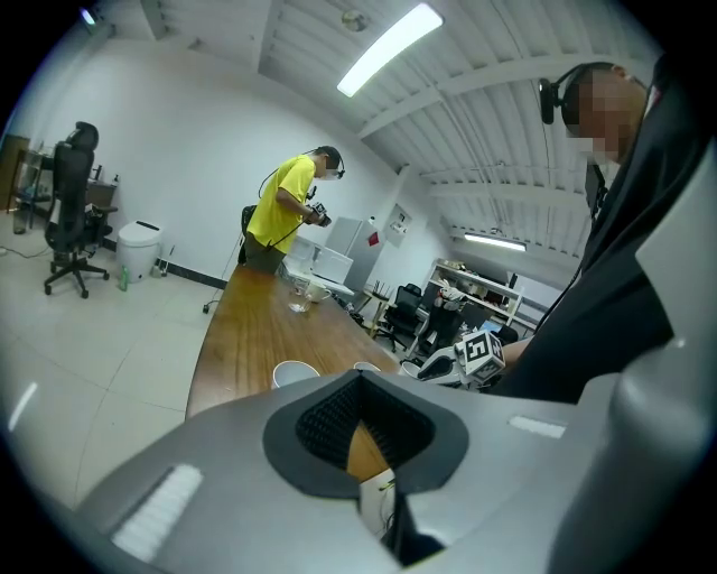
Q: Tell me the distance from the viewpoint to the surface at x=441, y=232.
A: 352.8 cm.
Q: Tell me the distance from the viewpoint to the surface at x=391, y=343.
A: 280.7 cm.
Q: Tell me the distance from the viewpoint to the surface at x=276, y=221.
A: 98.1 cm.
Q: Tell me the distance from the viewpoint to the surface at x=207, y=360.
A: 23.6 cm.
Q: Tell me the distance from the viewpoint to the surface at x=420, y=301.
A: 304.4 cm.
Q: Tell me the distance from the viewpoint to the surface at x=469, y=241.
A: 365.0 cm.
